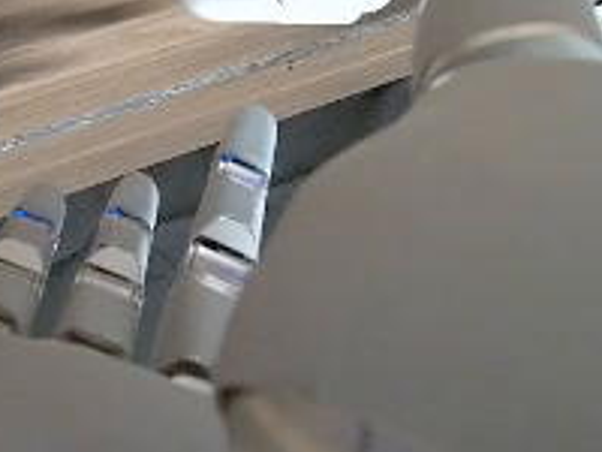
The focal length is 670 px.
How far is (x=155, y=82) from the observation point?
28.3cm

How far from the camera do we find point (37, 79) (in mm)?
207

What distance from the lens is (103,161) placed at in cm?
43.2

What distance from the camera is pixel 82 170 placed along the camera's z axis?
0.434 meters

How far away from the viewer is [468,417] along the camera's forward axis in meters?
0.057
